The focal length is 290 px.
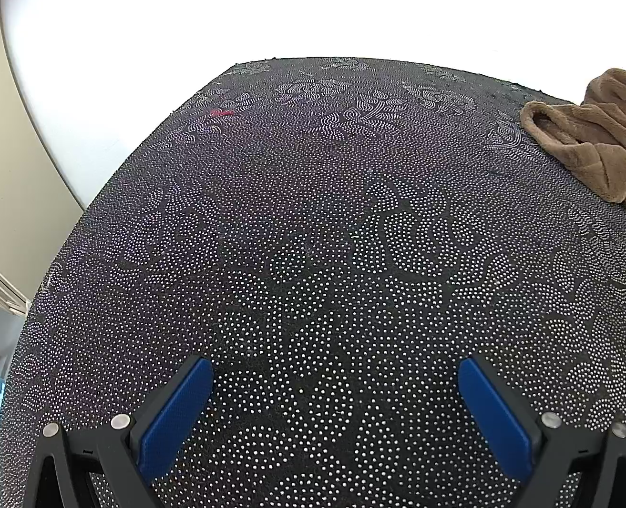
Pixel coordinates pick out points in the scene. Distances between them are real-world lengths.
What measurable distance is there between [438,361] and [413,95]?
0.31 metres

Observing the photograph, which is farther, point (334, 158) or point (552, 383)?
point (334, 158)

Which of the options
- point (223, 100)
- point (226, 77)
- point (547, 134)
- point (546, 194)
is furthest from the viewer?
point (226, 77)

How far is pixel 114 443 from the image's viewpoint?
5.0cm

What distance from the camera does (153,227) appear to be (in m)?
0.18

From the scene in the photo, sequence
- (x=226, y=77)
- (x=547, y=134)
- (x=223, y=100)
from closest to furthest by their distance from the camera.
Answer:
(x=547, y=134), (x=223, y=100), (x=226, y=77)

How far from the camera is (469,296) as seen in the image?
0.13 metres

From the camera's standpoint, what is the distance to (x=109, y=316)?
0.446ft

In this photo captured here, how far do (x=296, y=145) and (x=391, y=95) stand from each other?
0.16m

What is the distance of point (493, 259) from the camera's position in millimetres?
139

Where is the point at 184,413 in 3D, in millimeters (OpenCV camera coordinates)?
(-44, 51, 79)

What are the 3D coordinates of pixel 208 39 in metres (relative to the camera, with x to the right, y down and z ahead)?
(-0.209, -0.413, 0.423)

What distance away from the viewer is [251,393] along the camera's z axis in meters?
0.11

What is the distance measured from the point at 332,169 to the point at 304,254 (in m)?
0.08

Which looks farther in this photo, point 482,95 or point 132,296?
point 482,95

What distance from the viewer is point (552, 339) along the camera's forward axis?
0.10 m

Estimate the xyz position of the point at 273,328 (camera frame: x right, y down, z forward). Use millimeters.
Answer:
(-18, 33, 126)

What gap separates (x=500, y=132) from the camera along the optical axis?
0.795ft

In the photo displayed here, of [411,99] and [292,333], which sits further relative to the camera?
[411,99]

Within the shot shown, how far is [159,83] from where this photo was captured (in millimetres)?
491

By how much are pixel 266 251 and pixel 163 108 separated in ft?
1.97

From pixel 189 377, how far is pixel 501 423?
0.340 ft

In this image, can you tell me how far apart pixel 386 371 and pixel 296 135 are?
20.3 cm
